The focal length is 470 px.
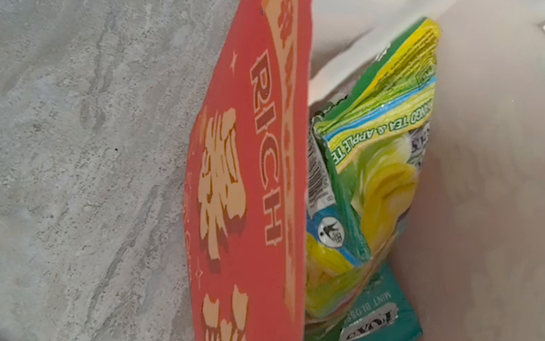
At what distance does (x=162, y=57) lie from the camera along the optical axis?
381 millimetres

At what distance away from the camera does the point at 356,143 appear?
0.21 m

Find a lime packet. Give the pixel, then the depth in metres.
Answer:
(373, 154), 0.213 metres

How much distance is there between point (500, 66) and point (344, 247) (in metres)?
0.11

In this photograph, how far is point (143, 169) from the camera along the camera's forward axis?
14.00 inches

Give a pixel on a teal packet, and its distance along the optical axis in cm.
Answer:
(373, 332), 30.1 cm

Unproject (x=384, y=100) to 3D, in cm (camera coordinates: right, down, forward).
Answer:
(5.0, -2.9, 20.2)

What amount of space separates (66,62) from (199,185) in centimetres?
20.8

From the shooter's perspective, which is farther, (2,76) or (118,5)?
(118,5)

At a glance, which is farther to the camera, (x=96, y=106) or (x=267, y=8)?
(x=96, y=106)

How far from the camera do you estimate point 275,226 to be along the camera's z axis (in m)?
0.10

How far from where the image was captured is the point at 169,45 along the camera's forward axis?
15.17 inches

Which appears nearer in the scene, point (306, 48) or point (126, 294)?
point (306, 48)

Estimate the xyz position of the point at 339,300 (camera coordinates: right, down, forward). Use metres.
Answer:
(0.035, 0.060, 0.242)

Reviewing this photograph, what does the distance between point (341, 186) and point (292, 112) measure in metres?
0.12

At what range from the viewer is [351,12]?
173mm

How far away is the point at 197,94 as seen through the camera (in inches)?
14.88

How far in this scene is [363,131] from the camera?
0.678ft

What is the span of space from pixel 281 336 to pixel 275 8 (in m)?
0.07
